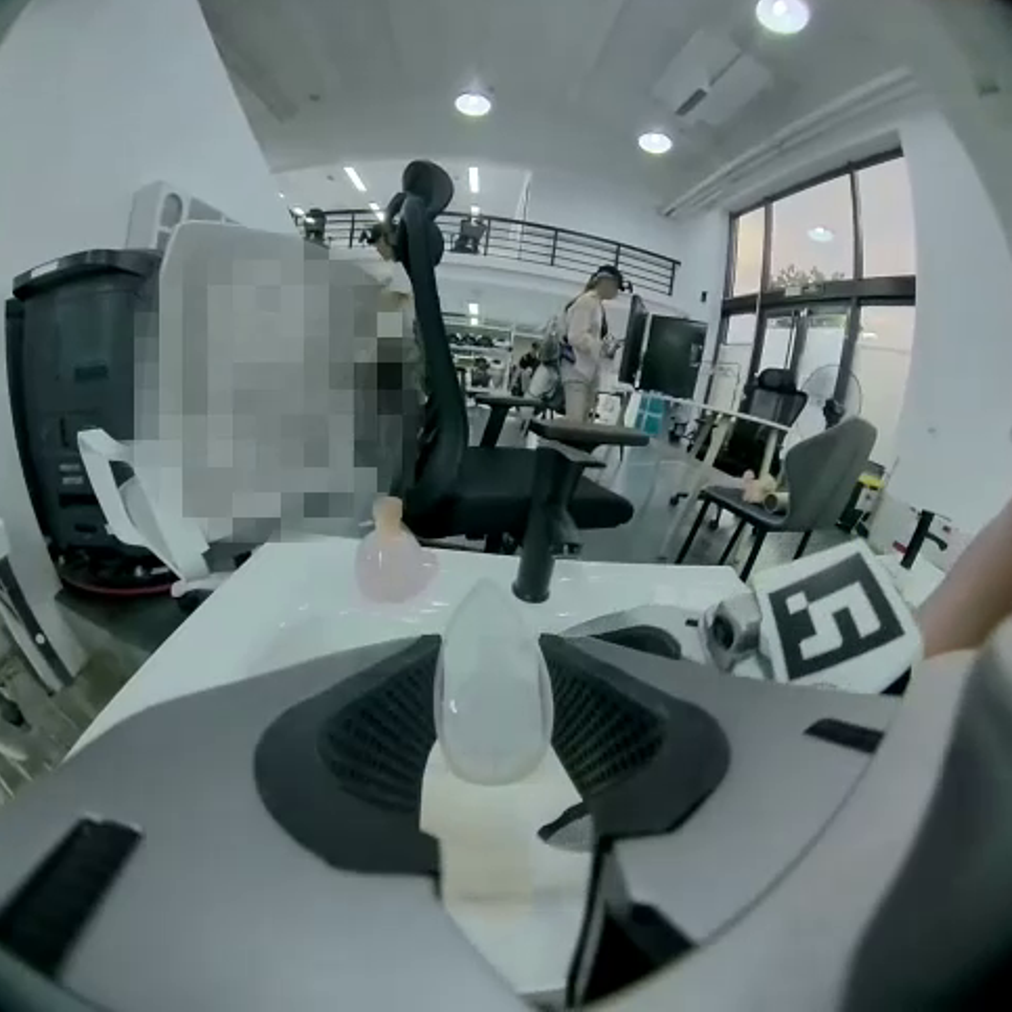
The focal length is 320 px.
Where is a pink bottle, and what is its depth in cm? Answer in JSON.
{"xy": [394, 558], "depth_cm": 32.9}
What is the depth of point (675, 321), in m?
1.644
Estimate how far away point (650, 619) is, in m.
0.190
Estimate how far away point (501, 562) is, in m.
0.413
